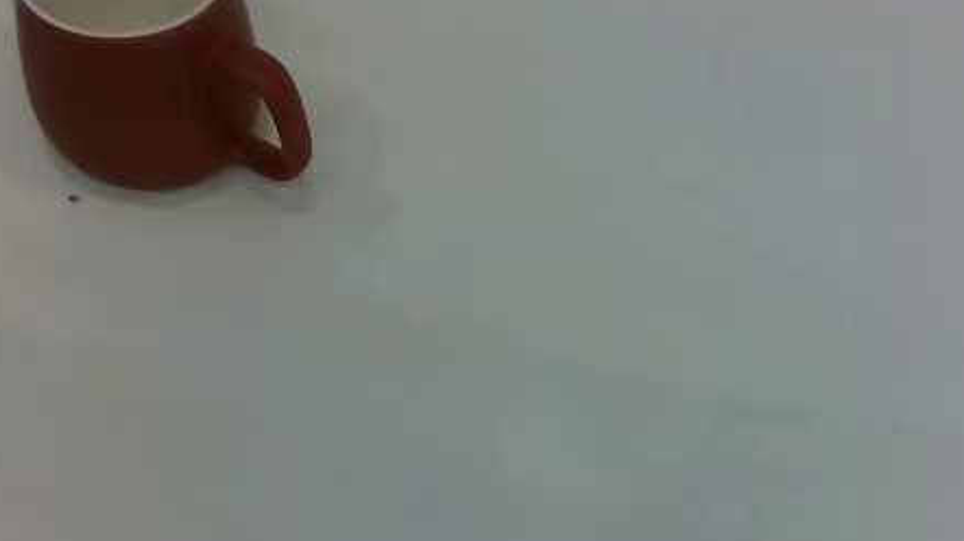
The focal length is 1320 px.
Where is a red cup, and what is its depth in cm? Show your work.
Pixel: (147, 77)
Edge pixels: (26, 72), (251, 31)
Apparent span = sqrt((251 - 26)^2 + (72 - 31)^2) = 229 px
Actual span ≈ 9.1 cm
Depth = focal length * actual span / apparent span = 1320 * 9.1 / 229 = 52.5 cm
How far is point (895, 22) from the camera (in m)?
0.677
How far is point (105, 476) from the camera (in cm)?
51.2
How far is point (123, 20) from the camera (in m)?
0.563
